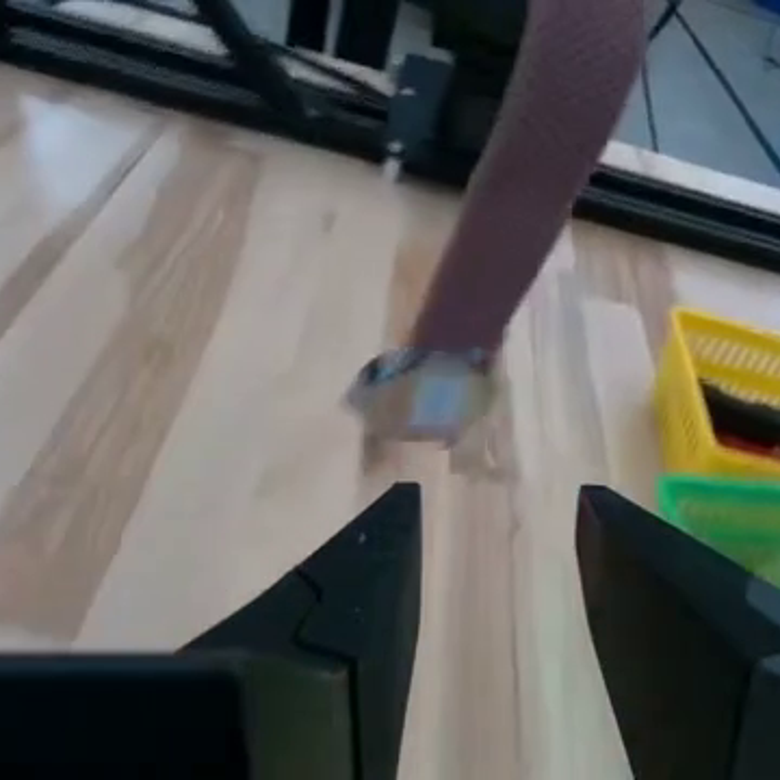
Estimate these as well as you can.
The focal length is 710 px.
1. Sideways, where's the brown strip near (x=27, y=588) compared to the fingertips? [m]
0.159 m left to line up with the brown strip near (x=27, y=588).
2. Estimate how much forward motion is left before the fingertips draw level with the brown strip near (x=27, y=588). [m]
0.118 m forward.
